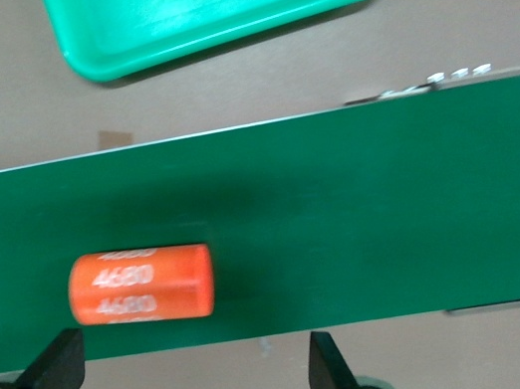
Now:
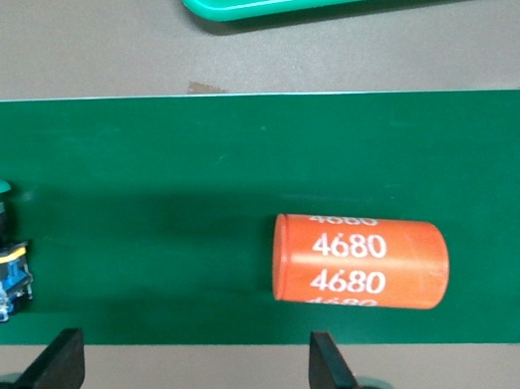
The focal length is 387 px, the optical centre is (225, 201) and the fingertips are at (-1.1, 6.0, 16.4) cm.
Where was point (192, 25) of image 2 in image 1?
[92, 83]
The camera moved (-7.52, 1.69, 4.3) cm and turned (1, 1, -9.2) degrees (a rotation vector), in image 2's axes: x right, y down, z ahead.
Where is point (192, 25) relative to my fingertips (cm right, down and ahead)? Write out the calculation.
Match in image 1: (92, 83)
Lens distortion: small
Without the rotation = (92, 83) rotated by (-1, -1, 9.2) degrees = (105, 69)
Parallax in x = 105 - 192 = -87 px
Pixels from centre = 105 - 225 = -120 px
Depth = (focal length * move right - pixels from centre * move ahead) / parallax = (387 * (-7.52) - (-120) * 4.3) / (-87) = (-2910.24 - (-516)) / (-87) = -2394.24 / (-87) = 27.5 cm
Right of the camera ≈ -2.4 cm
Down from the camera ≈ -12.7 cm
From the fingertips = (right, down, depth) - fingertips = (-2.4, -12.7, 27.5) - (-1.1, 6.0, 16.4) = (-1.3, -18.7, 11.1) cm
Between the fingers? no
